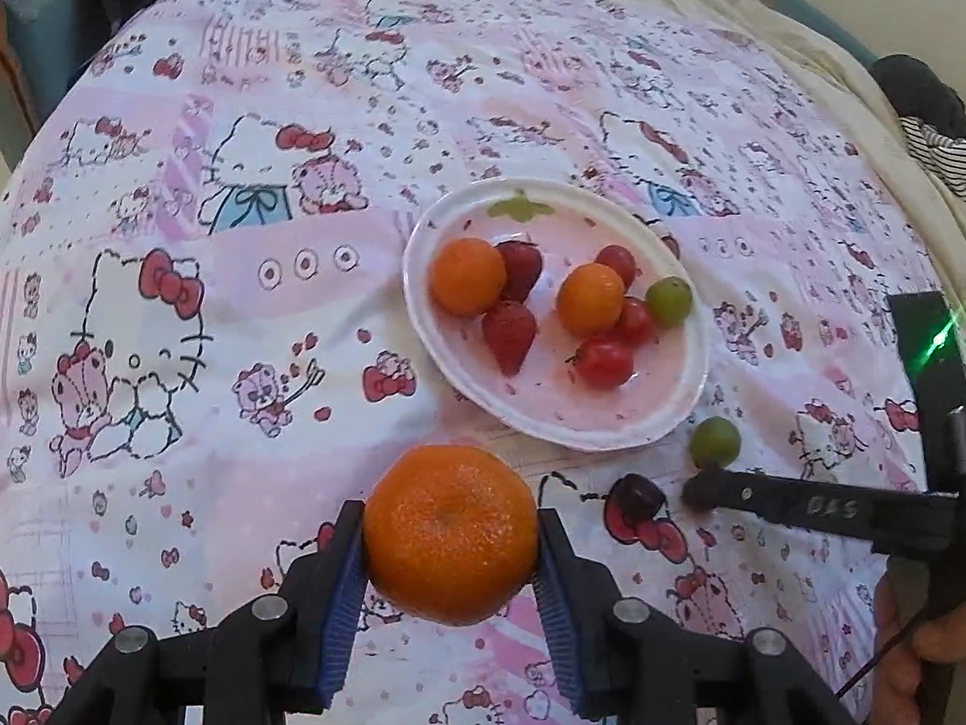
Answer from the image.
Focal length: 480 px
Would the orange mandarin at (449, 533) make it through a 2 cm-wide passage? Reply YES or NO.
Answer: NO
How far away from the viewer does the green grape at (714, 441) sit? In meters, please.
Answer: 0.250
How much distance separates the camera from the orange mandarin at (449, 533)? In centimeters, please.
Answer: 9.6
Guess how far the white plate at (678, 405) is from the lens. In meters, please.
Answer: 0.257
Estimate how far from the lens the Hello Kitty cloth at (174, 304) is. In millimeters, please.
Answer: 229
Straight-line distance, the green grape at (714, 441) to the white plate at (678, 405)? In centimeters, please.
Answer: 3.2
